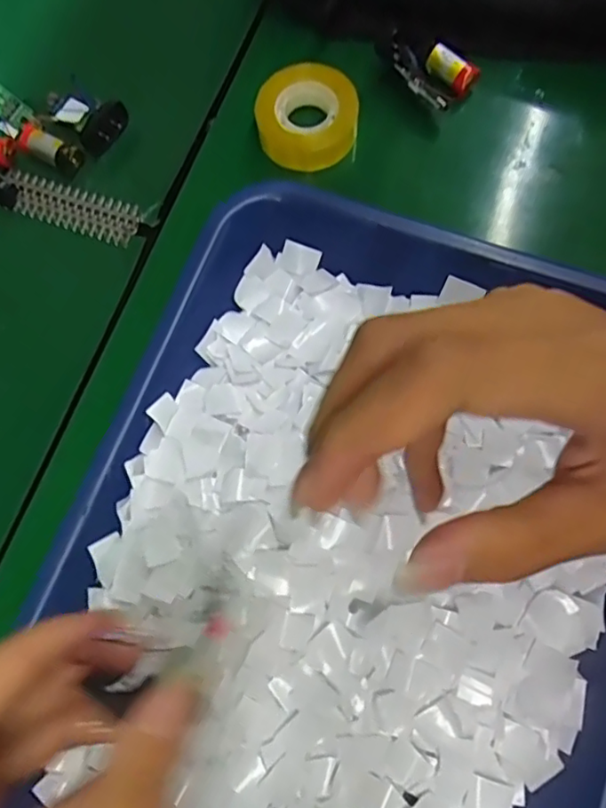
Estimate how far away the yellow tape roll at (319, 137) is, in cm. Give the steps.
Endpoints: (306, 62), (306, 173)
True span ≈ 6.3 cm
Apparent span = 173 - 62 = 111 px
Focal length ≈ 580 px
Distance = focal length · true span / apparent span = 580 · 6.3 / 111 = 32.9 cm
